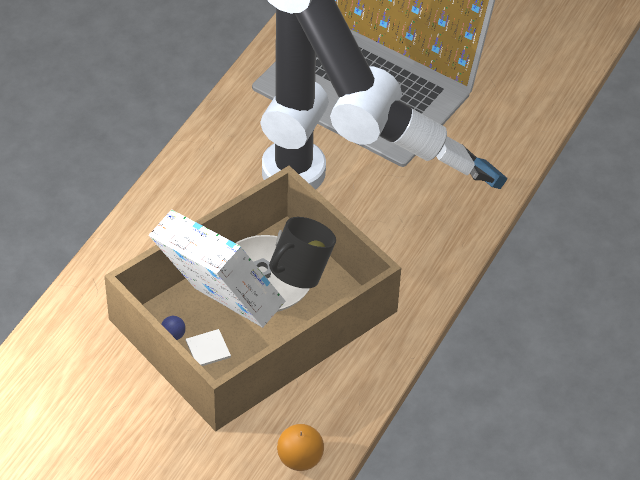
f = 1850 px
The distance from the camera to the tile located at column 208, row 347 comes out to 10.3 feet.
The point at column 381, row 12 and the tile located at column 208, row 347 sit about 2.7 feet from each other.
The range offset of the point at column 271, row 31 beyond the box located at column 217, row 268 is 2.3 feet.
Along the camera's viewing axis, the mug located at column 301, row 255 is 10.2 feet out.
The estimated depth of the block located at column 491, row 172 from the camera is 10.4 feet.
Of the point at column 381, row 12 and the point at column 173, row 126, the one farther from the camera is the point at column 173, row 126.
